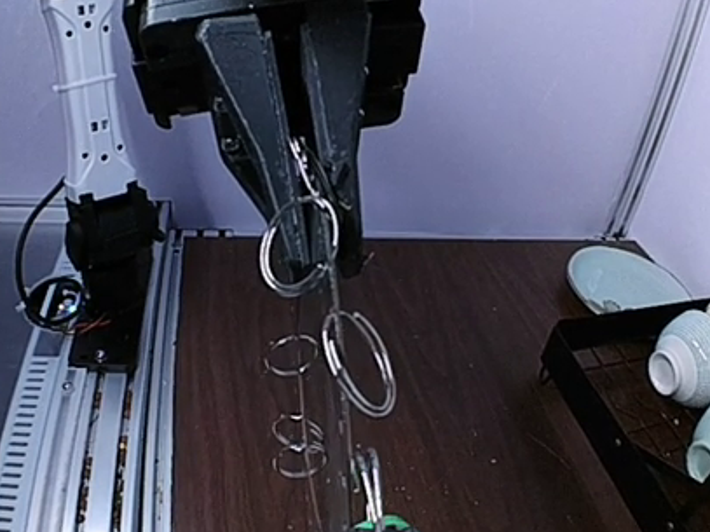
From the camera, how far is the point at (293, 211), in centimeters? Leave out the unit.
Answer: 14.6
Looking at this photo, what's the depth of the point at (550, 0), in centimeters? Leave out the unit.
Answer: 70.1
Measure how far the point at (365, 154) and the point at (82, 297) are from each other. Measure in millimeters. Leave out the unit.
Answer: 410
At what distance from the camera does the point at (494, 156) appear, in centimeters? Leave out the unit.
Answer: 82.8
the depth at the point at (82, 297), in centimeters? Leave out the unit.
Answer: 59.4
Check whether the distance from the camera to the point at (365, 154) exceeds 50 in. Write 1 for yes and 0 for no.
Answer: 0
